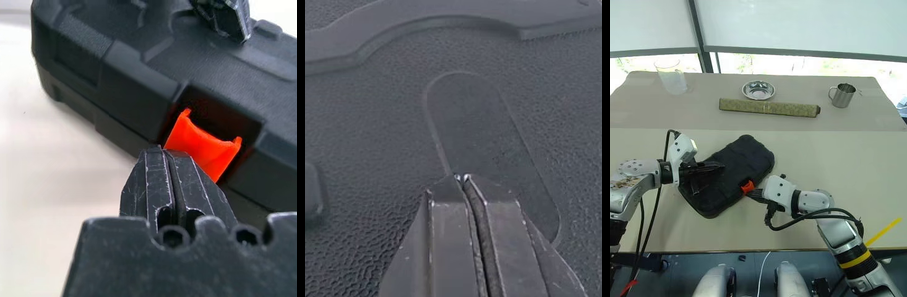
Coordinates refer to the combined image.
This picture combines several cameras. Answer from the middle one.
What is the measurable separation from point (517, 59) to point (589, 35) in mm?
29

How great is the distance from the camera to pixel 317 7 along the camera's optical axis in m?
0.144

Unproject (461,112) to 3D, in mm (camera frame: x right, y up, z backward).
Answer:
(2, 10, -120)

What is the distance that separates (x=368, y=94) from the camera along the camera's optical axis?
0.119 metres

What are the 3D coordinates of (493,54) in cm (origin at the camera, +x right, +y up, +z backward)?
(1.2, 2.8, -13.6)

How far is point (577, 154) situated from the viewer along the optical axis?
117 millimetres

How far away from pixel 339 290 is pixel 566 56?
0.097m

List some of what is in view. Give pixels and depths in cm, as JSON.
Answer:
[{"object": "lid", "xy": [350, 66], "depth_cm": 12.5}]

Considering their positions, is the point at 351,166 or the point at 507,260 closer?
the point at 507,260

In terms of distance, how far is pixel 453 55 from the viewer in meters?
0.133

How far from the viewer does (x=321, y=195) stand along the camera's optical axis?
98 mm

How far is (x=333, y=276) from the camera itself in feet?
0.297

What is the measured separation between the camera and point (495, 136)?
11.7 cm

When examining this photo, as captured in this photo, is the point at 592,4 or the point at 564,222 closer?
the point at 564,222

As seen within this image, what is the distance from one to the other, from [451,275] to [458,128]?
60 millimetres

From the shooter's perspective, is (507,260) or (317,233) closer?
(507,260)

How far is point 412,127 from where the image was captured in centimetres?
11.5

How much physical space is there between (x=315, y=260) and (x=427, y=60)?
0.066 m
